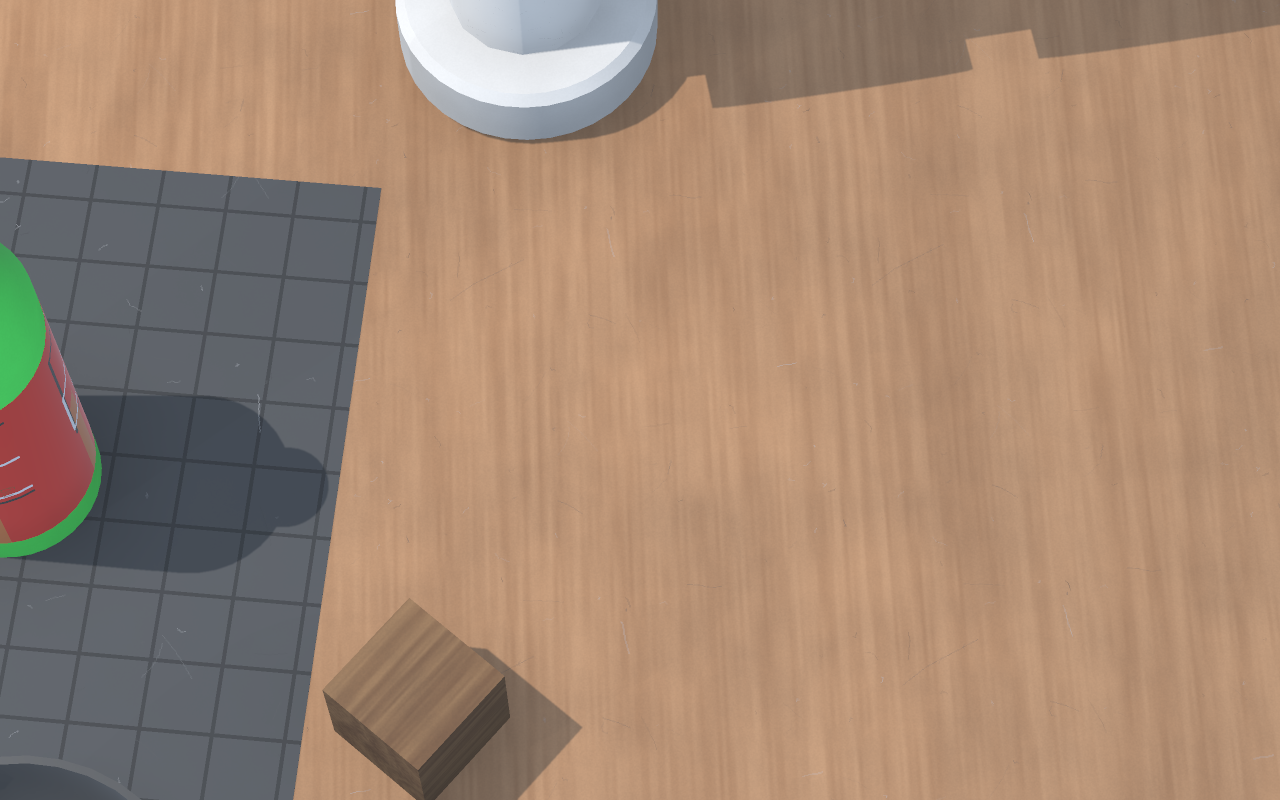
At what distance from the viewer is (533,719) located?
1220 mm

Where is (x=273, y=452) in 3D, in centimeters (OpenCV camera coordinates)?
(-14.6, 2.1, 126.6)

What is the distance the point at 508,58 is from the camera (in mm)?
1300

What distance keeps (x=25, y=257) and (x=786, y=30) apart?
33.2 cm

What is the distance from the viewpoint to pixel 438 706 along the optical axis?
3.845ft

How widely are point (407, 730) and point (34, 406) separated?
7.10 inches

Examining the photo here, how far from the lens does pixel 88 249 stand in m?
1.304

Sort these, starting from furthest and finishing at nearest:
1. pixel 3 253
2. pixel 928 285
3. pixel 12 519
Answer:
pixel 928 285, pixel 12 519, pixel 3 253

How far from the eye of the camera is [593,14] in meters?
1.307

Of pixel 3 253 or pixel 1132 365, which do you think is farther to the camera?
pixel 1132 365

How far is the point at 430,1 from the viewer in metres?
1.312

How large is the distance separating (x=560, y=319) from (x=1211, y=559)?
0.277 metres

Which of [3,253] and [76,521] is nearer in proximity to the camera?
[3,253]

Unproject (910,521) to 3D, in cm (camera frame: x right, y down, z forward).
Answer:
(10.7, 4.8, 125.3)

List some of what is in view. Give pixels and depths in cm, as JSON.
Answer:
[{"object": "block", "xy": [417, 702], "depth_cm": 117.3}]

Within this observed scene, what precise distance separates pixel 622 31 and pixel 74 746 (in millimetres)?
364

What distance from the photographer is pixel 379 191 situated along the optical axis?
1.315 m

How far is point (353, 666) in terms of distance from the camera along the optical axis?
1179mm
